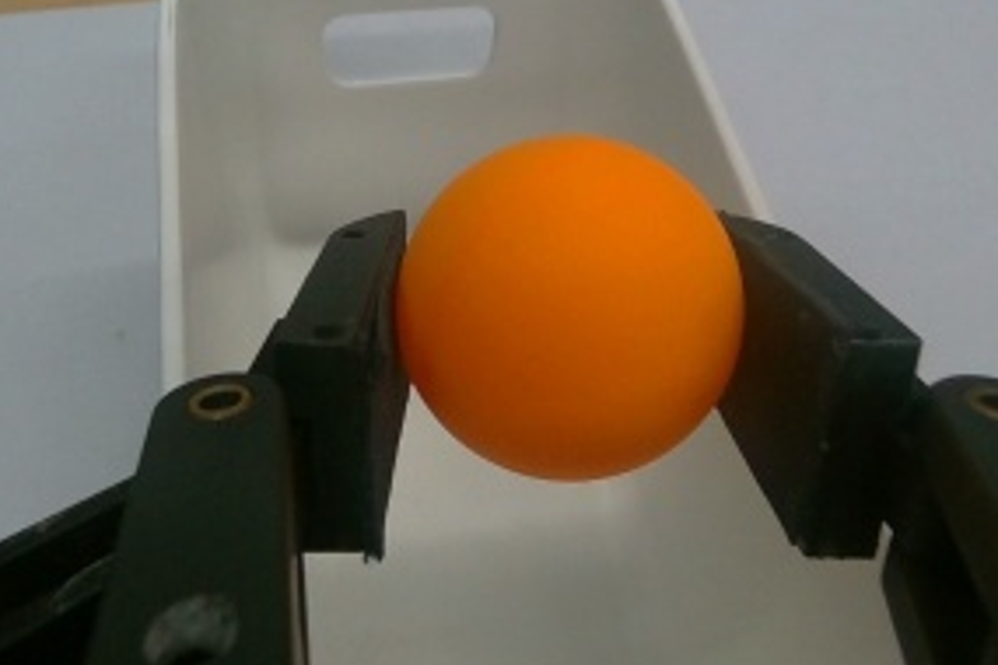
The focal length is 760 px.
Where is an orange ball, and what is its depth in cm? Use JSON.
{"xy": [569, 281], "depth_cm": 8.2}
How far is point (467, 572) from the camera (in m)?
0.184
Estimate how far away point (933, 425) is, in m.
0.069
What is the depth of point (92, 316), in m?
0.214
